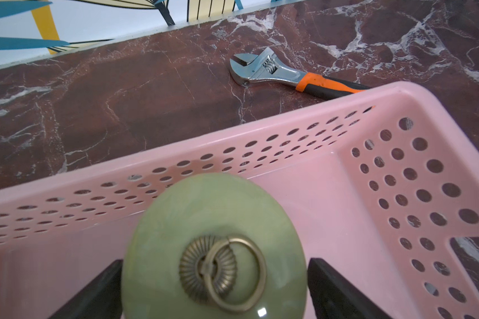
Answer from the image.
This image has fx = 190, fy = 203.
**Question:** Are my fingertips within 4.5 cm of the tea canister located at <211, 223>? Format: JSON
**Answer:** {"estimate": true}

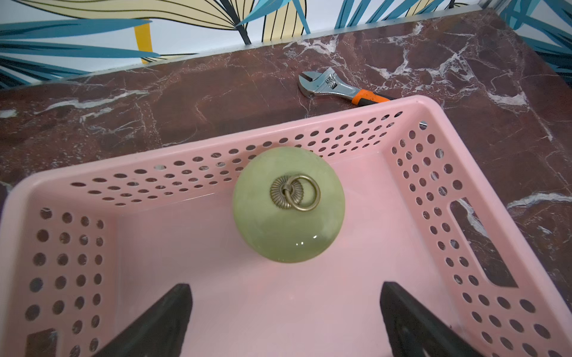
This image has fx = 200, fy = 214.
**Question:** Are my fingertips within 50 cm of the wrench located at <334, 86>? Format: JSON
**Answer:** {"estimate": true}

